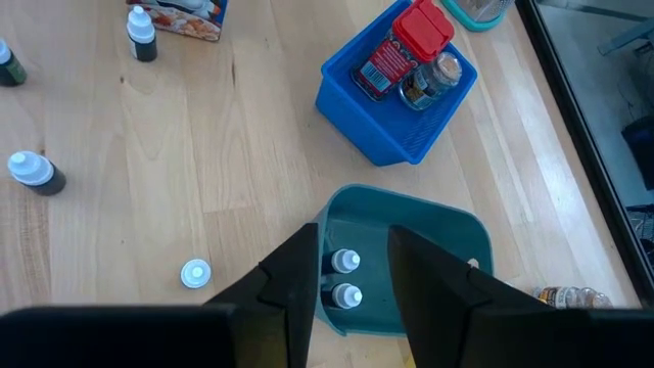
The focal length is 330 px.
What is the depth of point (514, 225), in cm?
38.7
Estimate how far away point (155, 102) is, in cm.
26.3
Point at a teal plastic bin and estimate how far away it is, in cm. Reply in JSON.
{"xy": [364, 209], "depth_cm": 27.9}
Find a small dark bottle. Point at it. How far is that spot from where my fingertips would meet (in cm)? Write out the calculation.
Where the fingertips would meet: pixel (357, 239), depth ≈ 10.9 cm
Small dark bottle: pixel (37, 174), depth ≈ 19.0 cm
Ahead = object depth − fingertip depth = 19.0 − 10.9 = 8.1 cm
Right of the fingertips ≈ -17.7 cm
Down from the fingertips ≈ -2.4 cm
Straight-line distance = √(ahead² + right² + down²) = √(8.1² + (-17.7)² + (-2.4)²) = 19.6 cm
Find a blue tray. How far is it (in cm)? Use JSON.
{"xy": [382, 133], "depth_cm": 27.3}
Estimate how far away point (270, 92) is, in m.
0.308
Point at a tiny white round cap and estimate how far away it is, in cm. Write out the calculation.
Location: (196, 270)
Edge pixels: (181, 273), (209, 273)
Span in pixels = 209 − 181 = 28 px
Physical span ≈ 1.7 cm
Depth = focal length × physical span ÷ span in pixels = 330 × 1.7 ÷ 28 = 20.0 cm
